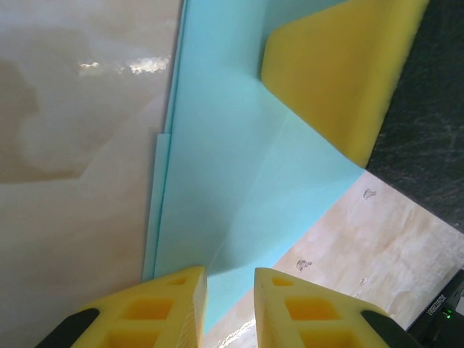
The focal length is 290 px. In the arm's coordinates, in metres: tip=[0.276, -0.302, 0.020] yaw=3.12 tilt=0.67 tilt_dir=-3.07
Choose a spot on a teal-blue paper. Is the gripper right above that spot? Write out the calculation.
Teal-blue paper: at (254, 177)
Going straight down, the gripper lands at: (218, 269)
Error right in the image ≈ 0.015 m
Error up in the image ≈ 0.031 m
Image right, in the arm's axes = (cos(yaw), sin(yaw)) = (cos(3.12), sin(3.12)) = (-1.000, 0.022)
Image up, in the arm's axes = (-sin(yaw), cos(yaw)) = (-0.022, -1.000)
Move = error right × image right + error up × image up = 0.015 × (-1.000, 0.022) + 0.031 × (-0.022, -1.000) = (-0.016, -0.031) m
Target = tip + move = (0.276, -0.302) + (-0.016, -0.031) = (0.260, -0.333) m
Length of the move = √((-0.016)² + (-0.031)²) = 0.035 m
Lined up (within 0.02 m)? 0.035 ≥ 0.02, so no
